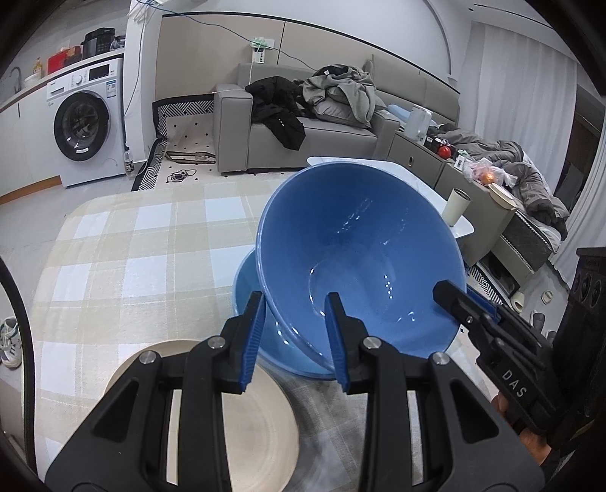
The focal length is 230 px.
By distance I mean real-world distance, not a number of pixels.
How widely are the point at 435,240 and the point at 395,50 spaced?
11.374 ft

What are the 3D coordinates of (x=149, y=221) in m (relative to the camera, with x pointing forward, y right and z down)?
(0.489, -0.344, -0.041)

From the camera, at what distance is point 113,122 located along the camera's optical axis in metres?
1.30

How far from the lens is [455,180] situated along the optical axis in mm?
1256

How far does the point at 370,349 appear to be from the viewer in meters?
0.07

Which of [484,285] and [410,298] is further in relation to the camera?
[484,285]

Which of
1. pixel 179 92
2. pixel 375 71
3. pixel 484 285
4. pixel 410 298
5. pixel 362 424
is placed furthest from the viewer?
pixel 375 71

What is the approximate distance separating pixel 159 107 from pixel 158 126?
219 mm

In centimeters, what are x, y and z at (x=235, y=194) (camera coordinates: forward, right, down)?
(62.7, -15.5, -12.1)

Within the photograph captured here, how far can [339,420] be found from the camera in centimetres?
24.8

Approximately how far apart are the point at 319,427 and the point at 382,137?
237.9 centimetres

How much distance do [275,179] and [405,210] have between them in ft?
1.80

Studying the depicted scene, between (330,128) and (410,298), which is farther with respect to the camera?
(330,128)

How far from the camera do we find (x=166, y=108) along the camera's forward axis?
192.8 cm

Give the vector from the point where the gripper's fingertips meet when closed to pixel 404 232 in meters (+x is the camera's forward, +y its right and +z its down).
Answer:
(0.087, 0.116, -0.040)

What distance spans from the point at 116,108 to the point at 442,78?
4434 mm

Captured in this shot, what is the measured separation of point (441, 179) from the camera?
54.06 inches

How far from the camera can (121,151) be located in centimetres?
149.4

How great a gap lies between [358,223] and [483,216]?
1455 mm

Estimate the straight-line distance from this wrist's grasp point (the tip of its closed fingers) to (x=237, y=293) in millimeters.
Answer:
173

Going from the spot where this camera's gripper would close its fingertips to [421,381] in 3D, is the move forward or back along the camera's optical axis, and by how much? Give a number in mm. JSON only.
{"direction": "back", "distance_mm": 70}

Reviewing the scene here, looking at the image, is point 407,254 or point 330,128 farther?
point 330,128

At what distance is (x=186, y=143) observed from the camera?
7.417ft

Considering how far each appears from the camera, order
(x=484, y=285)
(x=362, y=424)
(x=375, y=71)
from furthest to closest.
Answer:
(x=375, y=71)
(x=484, y=285)
(x=362, y=424)

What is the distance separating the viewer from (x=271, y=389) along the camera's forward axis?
25.1 cm

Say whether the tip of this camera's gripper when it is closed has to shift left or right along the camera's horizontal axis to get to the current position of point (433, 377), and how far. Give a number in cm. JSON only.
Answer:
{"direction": "right", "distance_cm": 4.8}

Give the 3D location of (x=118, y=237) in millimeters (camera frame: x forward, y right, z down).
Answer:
(431, -400, -1)
